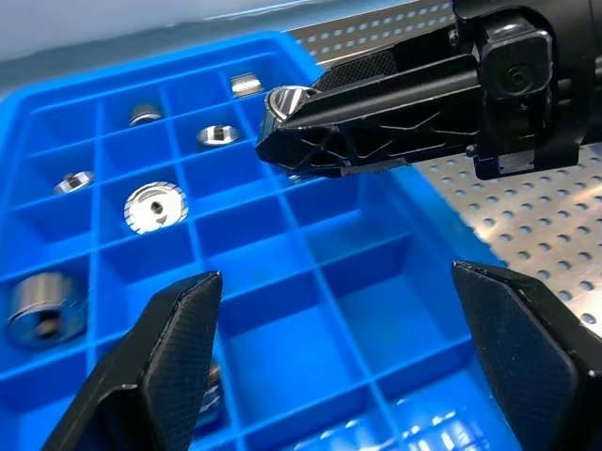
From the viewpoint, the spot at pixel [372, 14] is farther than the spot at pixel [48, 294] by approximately 29.8 centimeters.
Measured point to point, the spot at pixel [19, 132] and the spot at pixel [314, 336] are 21.8 centimeters apart.
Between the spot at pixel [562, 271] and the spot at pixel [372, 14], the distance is 38.5 centimeters.
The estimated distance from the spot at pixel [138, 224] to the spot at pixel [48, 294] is 6.1 centimeters.
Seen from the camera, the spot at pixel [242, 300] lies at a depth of 17.6 centimeters.
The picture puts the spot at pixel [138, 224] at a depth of 21.6 centimeters.
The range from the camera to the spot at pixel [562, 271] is 24.3 centimeters.
